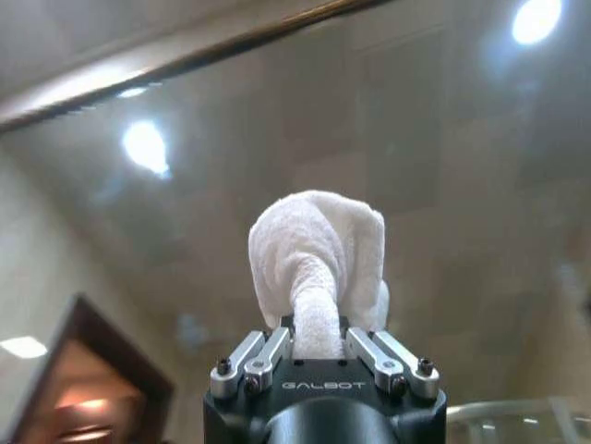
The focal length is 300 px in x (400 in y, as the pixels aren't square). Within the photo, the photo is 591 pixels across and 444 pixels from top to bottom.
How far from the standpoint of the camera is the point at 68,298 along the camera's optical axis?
4.268 ft

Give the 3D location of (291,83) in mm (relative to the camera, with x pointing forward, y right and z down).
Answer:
(1018, -23, -365)

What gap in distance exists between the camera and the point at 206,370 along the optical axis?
1.950m

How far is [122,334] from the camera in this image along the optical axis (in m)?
1.523

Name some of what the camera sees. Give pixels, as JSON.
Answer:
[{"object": "white towel", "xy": [319, 259]}]

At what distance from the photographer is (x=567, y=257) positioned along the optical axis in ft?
4.625

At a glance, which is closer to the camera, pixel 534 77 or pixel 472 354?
pixel 534 77

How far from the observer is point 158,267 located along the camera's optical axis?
61.22 inches

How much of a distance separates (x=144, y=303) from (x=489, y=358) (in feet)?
7.173

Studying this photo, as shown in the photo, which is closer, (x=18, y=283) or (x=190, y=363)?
(x=18, y=283)

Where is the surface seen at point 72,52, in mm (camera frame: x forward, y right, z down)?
(981, -741, -429)

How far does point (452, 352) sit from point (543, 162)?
1118 mm

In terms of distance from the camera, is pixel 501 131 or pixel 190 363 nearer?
pixel 501 131

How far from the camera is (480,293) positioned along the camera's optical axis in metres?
1.598

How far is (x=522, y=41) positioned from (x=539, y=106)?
8.53 inches

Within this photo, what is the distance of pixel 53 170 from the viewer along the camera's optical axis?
1.236 metres

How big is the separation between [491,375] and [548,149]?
4.735 ft

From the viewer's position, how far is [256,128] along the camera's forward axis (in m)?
1.108
